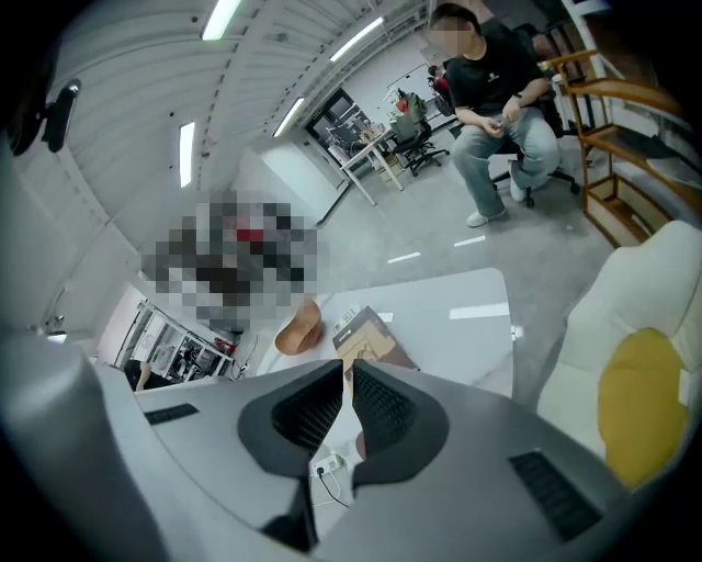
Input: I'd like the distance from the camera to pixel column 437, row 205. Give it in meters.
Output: Around 1.38 meters.
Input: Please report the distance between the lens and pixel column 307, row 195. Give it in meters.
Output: The camera is 3.86 meters from pixel column 307, row 195.
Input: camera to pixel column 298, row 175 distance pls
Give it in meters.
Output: Depth: 3.75 meters.
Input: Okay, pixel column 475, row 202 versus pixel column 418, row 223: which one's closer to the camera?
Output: Pixel column 475, row 202, I think.
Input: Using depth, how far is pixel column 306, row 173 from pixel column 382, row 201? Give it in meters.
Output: That's roughly 2.75 meters.
